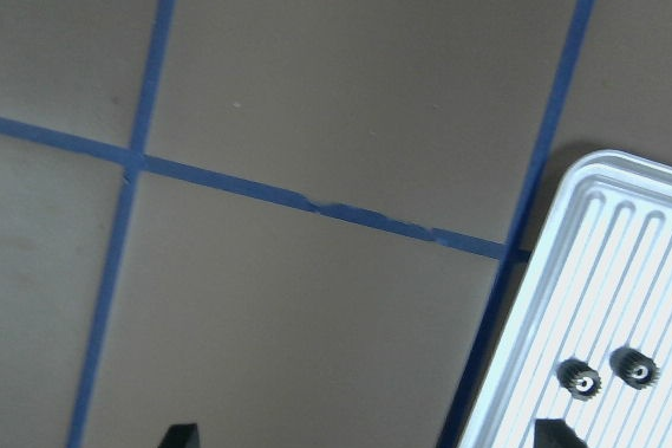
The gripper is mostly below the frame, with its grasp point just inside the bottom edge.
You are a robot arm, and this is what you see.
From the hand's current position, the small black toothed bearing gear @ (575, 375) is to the right.
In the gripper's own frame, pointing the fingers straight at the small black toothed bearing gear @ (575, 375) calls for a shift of 148 millimetres right and 51 millimetres down.
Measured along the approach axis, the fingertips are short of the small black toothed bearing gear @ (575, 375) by 184 millimetres.
